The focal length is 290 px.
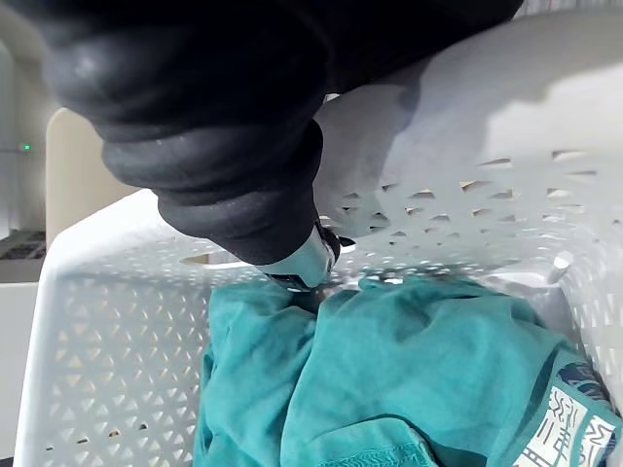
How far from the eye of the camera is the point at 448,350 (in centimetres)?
14.2

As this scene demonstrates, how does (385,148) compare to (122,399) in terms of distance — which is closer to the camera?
(385,148)

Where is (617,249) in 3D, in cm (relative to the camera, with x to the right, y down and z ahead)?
(12.1, 0.2, 11.0)

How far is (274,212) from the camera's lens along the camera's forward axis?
0.061m

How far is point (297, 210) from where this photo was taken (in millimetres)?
67

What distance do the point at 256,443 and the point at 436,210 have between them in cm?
16.9

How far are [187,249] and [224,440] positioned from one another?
13.2 cm

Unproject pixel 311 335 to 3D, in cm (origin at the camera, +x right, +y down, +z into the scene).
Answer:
(0.5, 5.8, 18.8)

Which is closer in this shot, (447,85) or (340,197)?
(447,85)

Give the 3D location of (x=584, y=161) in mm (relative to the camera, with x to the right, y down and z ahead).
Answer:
(69, -20, 71)

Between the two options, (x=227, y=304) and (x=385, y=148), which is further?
(x=227, y=304)

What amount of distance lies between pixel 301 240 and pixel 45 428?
0.671 ft

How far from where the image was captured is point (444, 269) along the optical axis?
6.82 inches

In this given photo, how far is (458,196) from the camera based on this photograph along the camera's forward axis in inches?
3.48

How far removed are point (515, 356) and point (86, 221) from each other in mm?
213

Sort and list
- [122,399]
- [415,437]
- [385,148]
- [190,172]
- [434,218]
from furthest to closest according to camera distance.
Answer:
[122,399] > [415,437] > [434,218] > [385,148] > [190,172]

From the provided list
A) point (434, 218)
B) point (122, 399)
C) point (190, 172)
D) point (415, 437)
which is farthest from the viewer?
point (122, 399)

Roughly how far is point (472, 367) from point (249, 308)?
0.131 meters

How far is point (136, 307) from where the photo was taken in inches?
8.21

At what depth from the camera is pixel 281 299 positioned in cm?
20.0

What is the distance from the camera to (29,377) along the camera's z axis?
0.164 m

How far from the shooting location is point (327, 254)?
9.9 centimetres

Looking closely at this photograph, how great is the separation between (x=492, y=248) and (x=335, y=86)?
11.4cm
